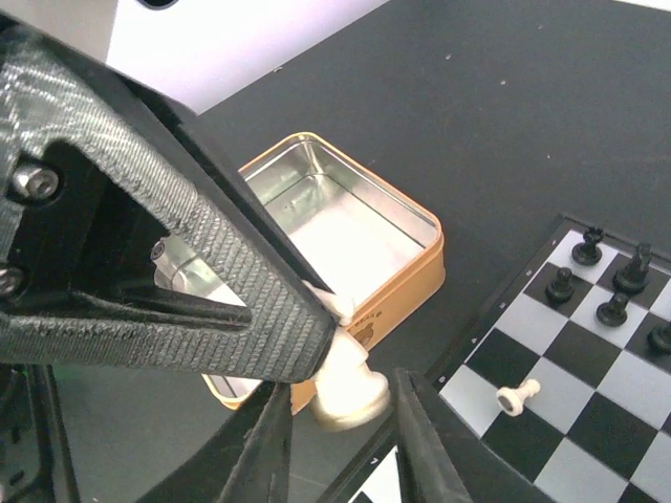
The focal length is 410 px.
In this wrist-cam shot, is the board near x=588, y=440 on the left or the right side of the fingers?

Right

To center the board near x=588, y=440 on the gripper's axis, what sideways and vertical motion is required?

13.1 centimeters right / 11.1 centimeters down

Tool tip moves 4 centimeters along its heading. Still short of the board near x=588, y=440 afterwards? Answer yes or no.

Yes

